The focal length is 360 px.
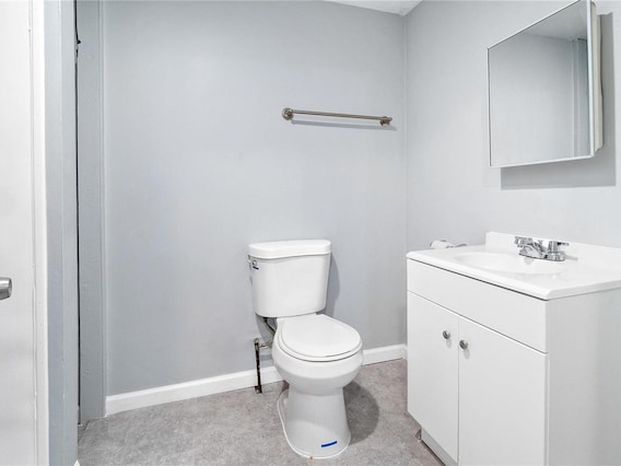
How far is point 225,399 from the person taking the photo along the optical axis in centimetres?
186

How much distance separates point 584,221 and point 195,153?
5.55 feet

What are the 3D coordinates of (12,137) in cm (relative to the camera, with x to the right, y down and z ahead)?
(-64, -21, 79)

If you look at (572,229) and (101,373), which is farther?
(101,373)

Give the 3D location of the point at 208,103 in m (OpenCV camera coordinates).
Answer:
(-0.52, -0.66, 1.83)

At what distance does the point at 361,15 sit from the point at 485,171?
1.19 meters

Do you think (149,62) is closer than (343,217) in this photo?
Yes

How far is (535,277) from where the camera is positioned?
102 centimetres

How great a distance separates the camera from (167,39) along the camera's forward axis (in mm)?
1751

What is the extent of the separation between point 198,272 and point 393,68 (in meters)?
1.64

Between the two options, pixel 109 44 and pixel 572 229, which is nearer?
pixel 572 229

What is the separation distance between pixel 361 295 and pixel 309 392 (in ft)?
2.75

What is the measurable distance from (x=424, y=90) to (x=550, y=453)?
5.80ft

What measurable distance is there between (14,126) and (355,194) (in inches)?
62.9

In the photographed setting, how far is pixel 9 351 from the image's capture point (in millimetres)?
796

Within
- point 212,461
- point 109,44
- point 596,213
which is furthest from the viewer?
point 109,44

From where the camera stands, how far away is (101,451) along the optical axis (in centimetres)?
150

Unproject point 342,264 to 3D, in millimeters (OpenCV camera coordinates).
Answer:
(194, 185, 2112)

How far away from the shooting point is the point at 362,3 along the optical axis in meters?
2.03

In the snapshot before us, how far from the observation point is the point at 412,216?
216 centimetres

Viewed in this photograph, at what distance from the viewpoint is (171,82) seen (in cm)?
177

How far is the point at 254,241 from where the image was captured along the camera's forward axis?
6.34ft

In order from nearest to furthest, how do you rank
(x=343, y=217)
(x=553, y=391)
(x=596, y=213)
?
1. (x=553, y=391)
2. (x=596, y=213)
3. (x=343, y=217)
